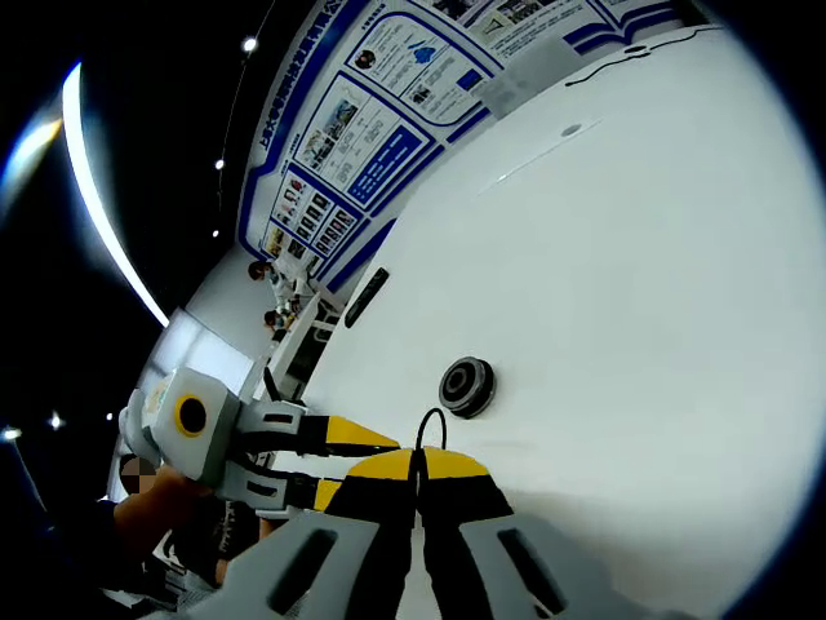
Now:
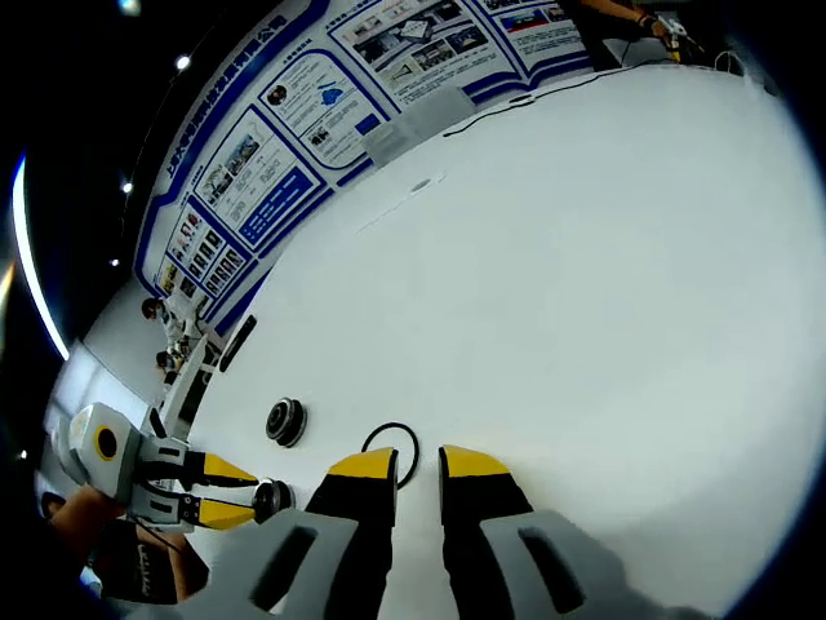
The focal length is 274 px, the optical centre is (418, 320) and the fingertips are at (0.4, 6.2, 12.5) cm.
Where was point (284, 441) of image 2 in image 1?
[467, 411]
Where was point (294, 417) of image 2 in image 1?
[485, 383]
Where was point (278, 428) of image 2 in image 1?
[462, 396]
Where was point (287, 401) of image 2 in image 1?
[473, 361]
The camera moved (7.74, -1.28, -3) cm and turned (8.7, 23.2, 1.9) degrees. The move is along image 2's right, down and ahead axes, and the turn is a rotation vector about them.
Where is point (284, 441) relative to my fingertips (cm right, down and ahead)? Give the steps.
In image 1: (467, 411)
Lens distortion: too large to triangulate
Depth ≈ 19.6 cm
Right of the camera ≈ -11.3 cm
Down from the camera ≈ 10.2 cm
Offset = (right, down, depth) - fingertips = (-11.3, 10.2, 19.6) - (0.4, 6.2, 12.5) = (-11.7, 4.0, 7.1) cm
Between the fingers? no
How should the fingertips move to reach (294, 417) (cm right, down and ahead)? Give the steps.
In image 1: (485, 383)
Lens distortion: too large to triangulate
Depth ≈ 20.0 cm
Right of the camera ≈ -10.2 cm
Down from the camera ≈ 8.1 cm
Offset = (right, down, depth) - fingertips = (-10.2, 8.1, 20.0) - (0.4, 6.2, 12.5) = (-10.6, 1.9, 7.5) cm
Between the fingers? no
